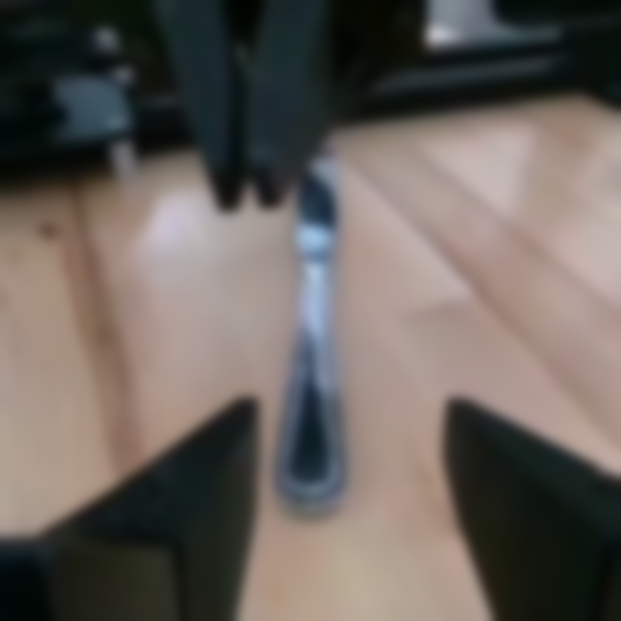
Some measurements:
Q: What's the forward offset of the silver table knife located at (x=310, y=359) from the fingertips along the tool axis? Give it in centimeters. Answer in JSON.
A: {"value_cm": 8}
